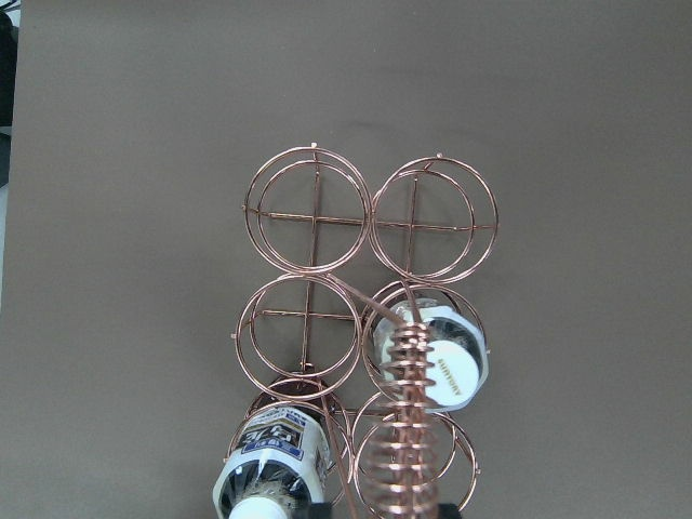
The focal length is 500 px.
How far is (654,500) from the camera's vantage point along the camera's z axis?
1.542ft

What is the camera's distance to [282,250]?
45.5cm

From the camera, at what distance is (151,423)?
0.46m

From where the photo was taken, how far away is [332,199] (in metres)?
0.46

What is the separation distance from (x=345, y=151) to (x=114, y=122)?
0.681ft

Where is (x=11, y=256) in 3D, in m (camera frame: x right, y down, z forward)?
(-0.300, -0.005, 0.449)

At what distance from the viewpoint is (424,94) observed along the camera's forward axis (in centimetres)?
45.4

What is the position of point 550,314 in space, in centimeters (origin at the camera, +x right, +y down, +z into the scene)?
(18.8, 4.8, 46.3)

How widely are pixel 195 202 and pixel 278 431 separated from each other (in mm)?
225

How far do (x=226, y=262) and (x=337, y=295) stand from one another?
10.5cm

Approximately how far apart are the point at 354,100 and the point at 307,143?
5.7 centimetres

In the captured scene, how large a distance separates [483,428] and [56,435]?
39.0 cm

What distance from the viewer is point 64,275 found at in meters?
0.45

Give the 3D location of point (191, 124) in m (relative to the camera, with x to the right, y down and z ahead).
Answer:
(-0.138, -0.123, 0.449)

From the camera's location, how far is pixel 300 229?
0.46m

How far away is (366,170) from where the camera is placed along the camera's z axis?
1.492ft

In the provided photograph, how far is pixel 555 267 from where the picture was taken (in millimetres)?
462

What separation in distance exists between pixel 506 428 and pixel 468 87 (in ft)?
1.03
